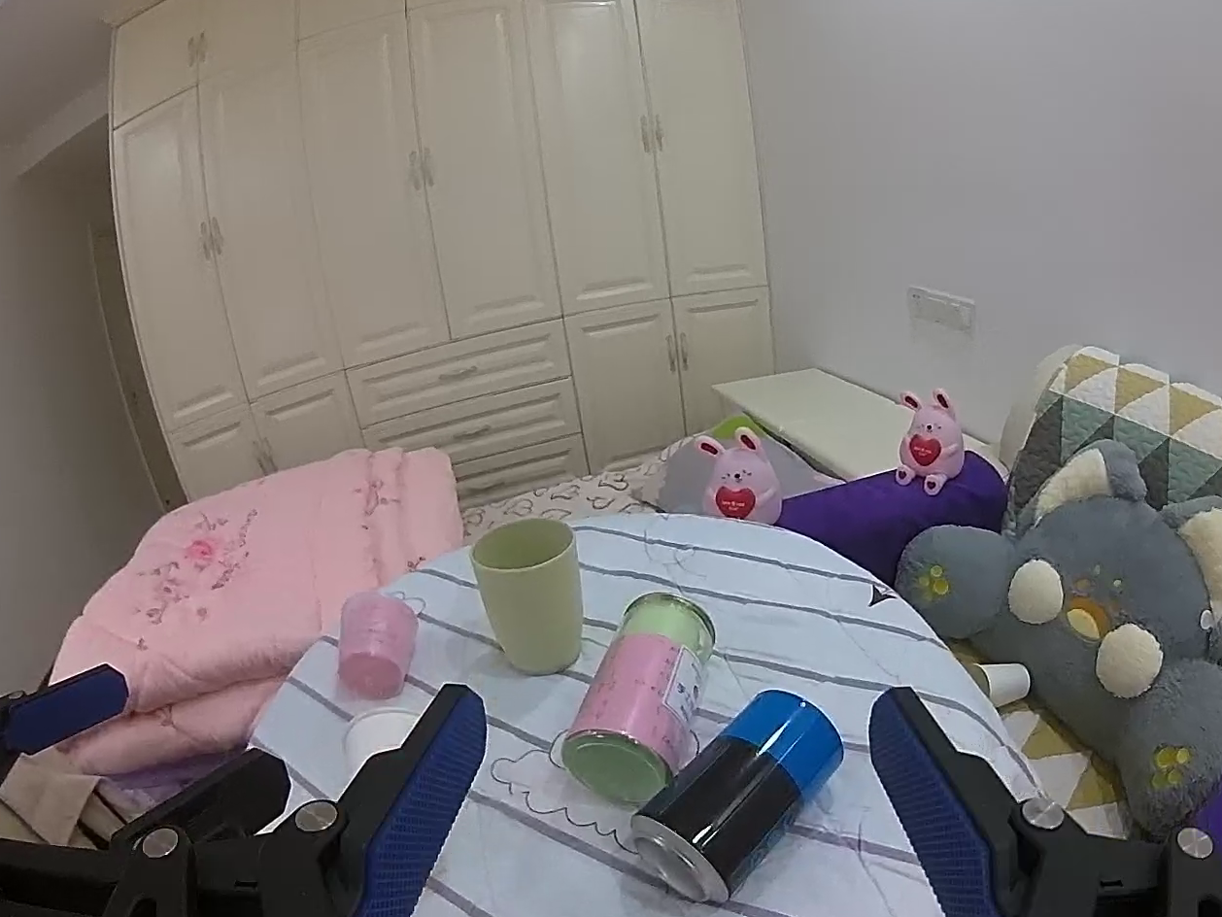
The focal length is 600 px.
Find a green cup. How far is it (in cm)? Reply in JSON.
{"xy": [530, 617], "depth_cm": 41.7}
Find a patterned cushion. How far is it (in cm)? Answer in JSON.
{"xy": [1172, 437], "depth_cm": 65.7}
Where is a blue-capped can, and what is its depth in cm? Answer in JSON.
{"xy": [709, 827], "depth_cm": 25.6}
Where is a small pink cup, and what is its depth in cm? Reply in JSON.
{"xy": [374, 621], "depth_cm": 43.3}
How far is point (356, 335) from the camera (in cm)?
175.8
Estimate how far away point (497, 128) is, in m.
1.594
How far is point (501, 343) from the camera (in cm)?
194.8
